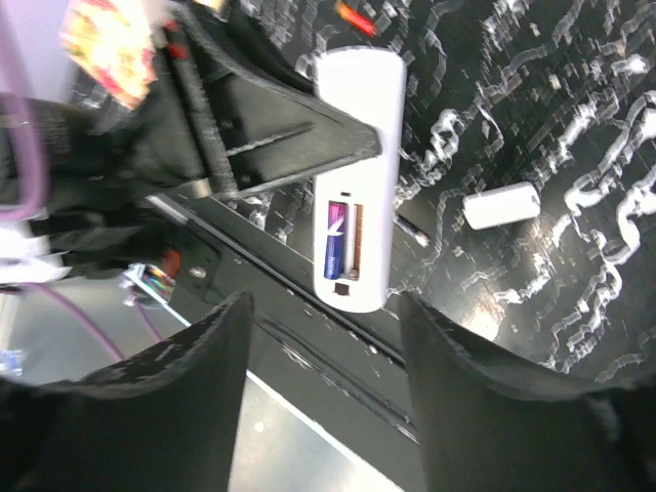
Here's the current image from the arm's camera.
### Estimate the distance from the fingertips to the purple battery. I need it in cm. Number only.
7.9

